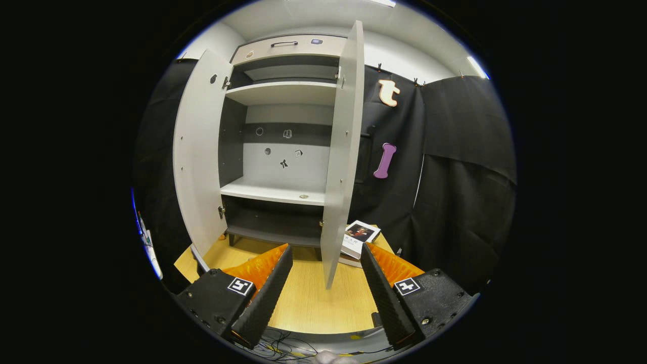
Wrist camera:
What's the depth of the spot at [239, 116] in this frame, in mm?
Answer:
542 millimeters
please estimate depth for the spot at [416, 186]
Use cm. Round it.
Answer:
113 centimeters
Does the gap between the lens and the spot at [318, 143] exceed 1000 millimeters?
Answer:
no
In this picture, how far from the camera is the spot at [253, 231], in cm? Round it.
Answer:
58 centimeters
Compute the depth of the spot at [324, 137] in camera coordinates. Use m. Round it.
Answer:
0.67 meters
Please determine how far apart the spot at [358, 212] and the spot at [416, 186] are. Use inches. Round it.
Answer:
22 inches
